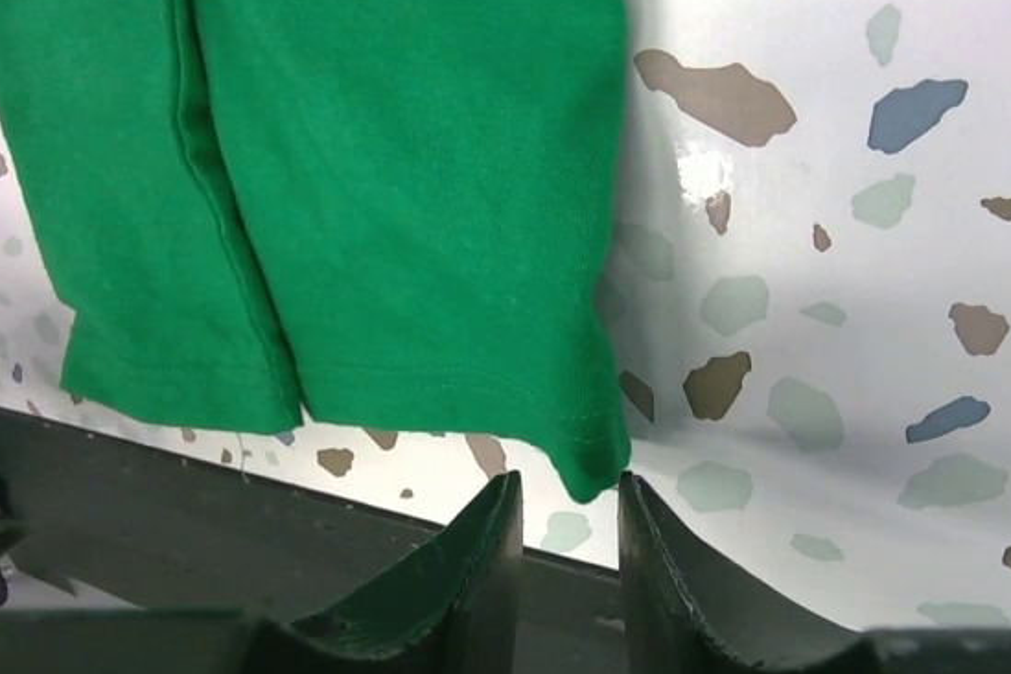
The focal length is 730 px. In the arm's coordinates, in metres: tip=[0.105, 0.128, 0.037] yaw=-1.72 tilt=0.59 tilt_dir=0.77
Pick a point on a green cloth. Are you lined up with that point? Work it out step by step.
Green cloth: at (341, 148)
Going straight down, the gripper lands at: (606, 442)
Gap right in the image ≈ -0.066 m
Gap up in the image ≈ 0.058 m
Image right, in the arm's axes = (cos(yaw), sin(yaw)) = (cos(-1.72), sin(-1.72)) = (-0.149, -0.989)
Image up, in the arm's axes = (-sin(yaw), cos(yaw)) = (0.989, -0.149)
Move = gap right · image right + gap up · image up = -0.066 · (-0.149, -0.989) + 0.058 · (0.989, -0.149) = (0.067, 0.057) m
Goal = tip + move = (0.105, 0.128) + (0.067, 0.057) = (0.172, 0.185) m
Distance to move = √(0.067² + 0.057²) = 0.088 m
Lined up (within 0.02 m)? 0.088 ≥ 0.02, so no
